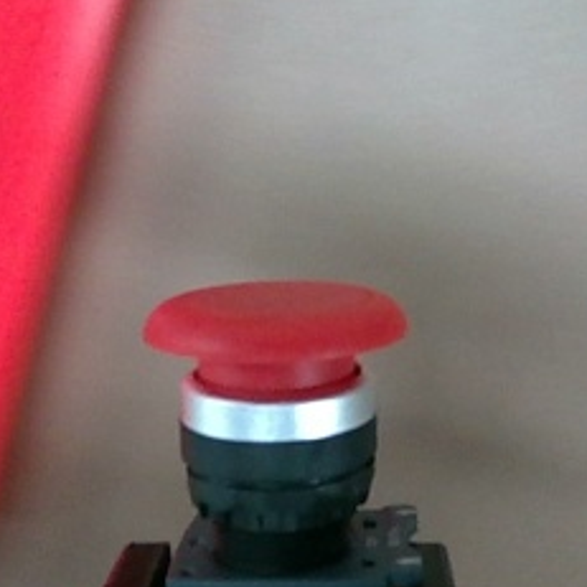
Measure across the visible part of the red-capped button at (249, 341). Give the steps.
Real size ~ 3.9 cm
Edge pixels: (154, 346), (402, 335)
Apparent size = sqrt((402 - 154)**2 + (346 - 335)**2) = 248 px
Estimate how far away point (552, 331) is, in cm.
30.8
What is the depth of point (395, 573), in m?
0.142
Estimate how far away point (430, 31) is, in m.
0.297
